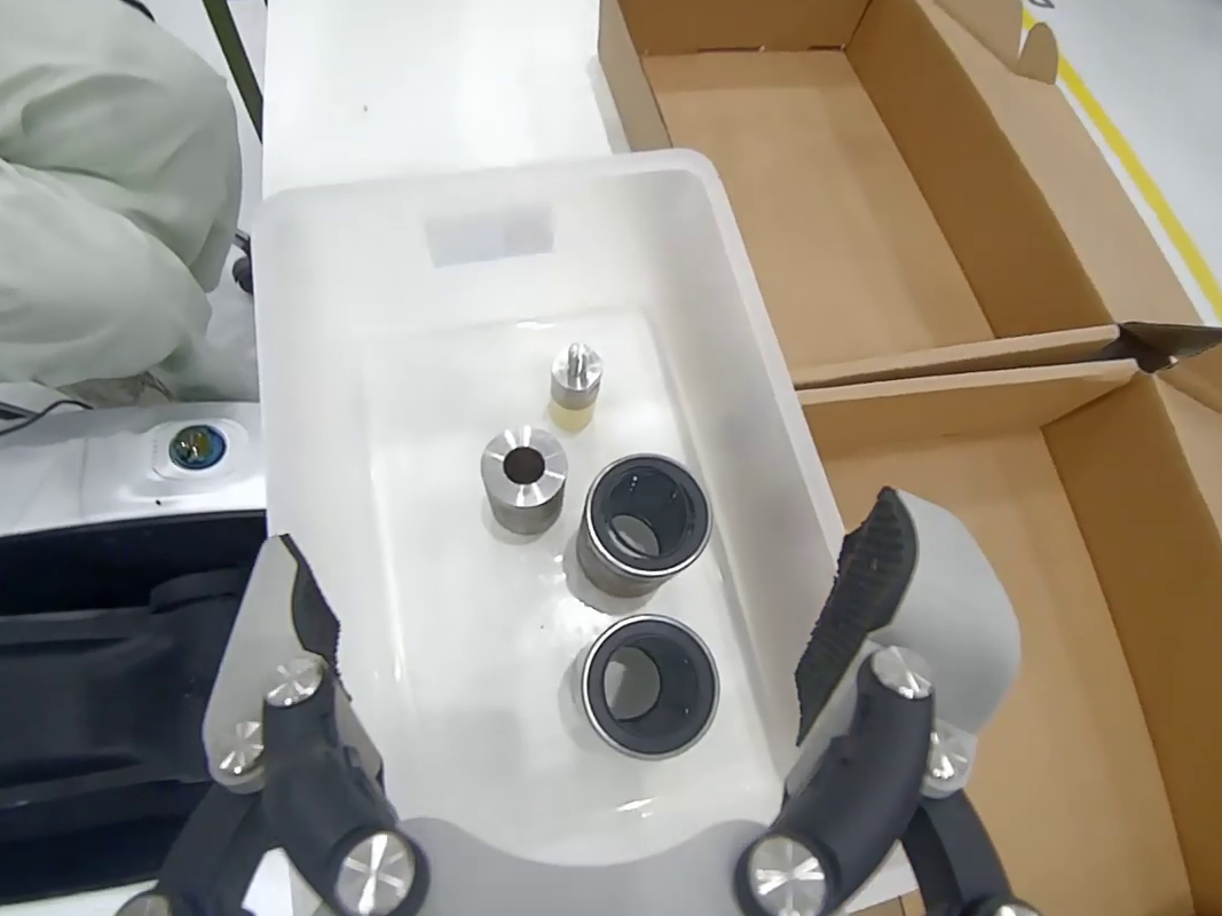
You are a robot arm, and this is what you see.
### How wide is the short black-lined bearing at x=648, y=677, for grasping purposes?
1) 16.5 cm 2) 5.2 cm 3) 11.2 cm 4) 7.7 cm
2

### the translucent white plastic tub or the short black-lined bearing at x=648, y=677 nearer to camera
1) the short black-lined bearing 2) the translucent white plastic tub
1

